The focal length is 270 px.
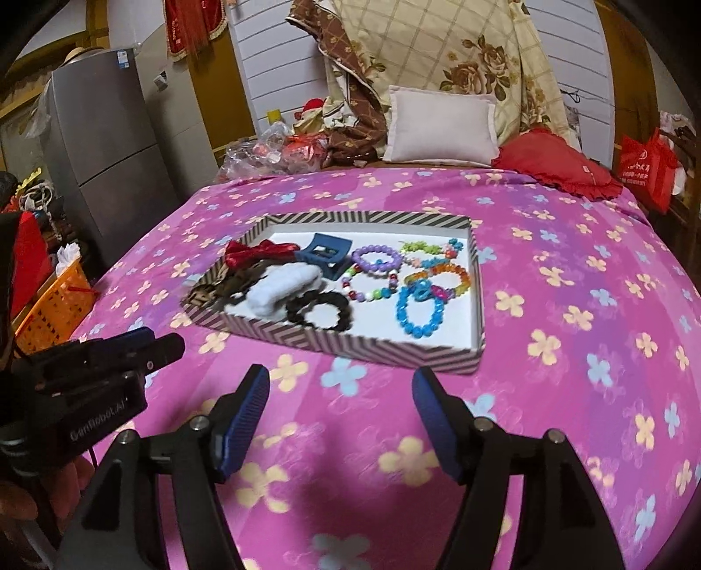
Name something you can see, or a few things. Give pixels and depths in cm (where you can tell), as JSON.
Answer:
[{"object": "red bag", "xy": [648, 166]}, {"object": "orange basket", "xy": [57, 302]}, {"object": "grey fridge", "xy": [101, 166]}, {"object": "black scrunchie", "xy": [319, 310], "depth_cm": 29.2}, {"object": "pale blue scrunchie", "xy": [280, 287], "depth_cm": 27.6}, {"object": "striped shallow tray", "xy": [350, 346], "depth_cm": 22.0}]

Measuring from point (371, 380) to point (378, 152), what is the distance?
88.0cm

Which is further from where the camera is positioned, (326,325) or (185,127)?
(185,127)

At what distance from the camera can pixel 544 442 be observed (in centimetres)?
6.1

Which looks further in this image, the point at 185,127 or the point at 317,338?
the point at 185,127

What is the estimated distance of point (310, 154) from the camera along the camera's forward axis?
87.2cm

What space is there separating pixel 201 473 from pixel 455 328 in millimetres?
238

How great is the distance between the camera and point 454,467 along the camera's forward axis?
0.066 metres

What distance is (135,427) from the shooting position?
20.7cm

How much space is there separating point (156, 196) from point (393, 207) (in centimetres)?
137.5

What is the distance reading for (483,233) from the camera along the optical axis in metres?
0.355

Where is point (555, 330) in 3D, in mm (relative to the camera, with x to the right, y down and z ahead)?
(222, 31, 206)

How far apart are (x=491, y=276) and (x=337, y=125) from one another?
86.0cm

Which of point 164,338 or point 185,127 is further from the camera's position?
point 185,127

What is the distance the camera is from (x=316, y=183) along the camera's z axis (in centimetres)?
66.7

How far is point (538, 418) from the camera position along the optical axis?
0.153 m

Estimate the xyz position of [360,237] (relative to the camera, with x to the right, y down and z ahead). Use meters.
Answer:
(0.034, -0.093, 0.391)

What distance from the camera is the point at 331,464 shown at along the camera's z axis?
6.67 inches
